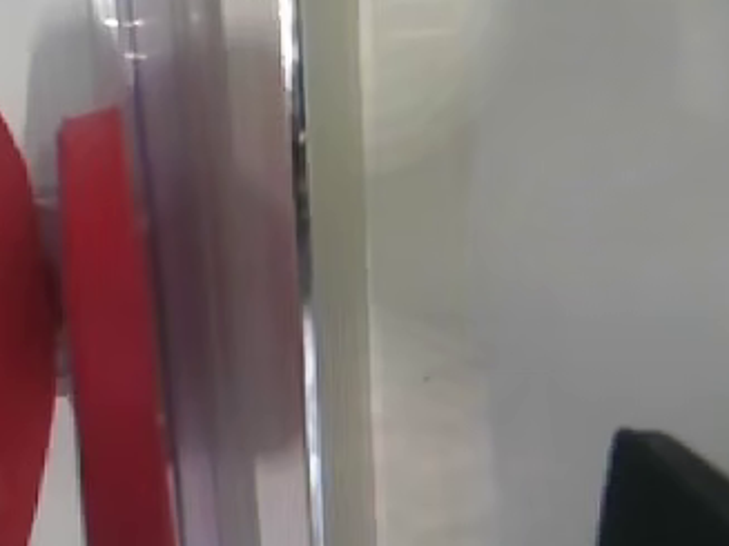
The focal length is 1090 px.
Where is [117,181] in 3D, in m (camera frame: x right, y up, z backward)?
(-0.028, 0.010, -0.121)

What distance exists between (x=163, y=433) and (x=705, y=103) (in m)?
0.108

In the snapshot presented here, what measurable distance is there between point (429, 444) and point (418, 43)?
0.072 meters

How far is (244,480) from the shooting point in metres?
0.203

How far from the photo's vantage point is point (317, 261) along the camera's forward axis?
189 mm

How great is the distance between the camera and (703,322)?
19.1cm

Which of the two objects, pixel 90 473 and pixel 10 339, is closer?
pixel 90 473

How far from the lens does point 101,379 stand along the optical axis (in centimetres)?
11.3

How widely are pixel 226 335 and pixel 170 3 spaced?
59 millimetres

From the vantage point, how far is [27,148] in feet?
0.603

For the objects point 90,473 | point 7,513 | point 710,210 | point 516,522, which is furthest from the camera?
point 516,522

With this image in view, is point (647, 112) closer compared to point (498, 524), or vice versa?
point (647, 112)

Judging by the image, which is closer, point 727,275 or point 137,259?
point 137,259

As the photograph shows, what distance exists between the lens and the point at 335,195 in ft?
0.609

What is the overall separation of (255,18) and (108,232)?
7.0cm

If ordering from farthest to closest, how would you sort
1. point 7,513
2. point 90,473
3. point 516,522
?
1. point 516,522
2. point 7,513
3. point 90,473

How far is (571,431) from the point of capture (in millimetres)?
199

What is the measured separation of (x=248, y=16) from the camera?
0.176 m

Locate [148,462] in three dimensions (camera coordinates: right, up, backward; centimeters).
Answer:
(-2.2, -2.0, -11.3)

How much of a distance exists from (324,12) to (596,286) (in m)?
0.065

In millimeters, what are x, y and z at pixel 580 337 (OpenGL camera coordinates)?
(37, -11, -193)

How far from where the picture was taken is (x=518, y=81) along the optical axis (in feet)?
0.587

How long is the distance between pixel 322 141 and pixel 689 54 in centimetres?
6.0
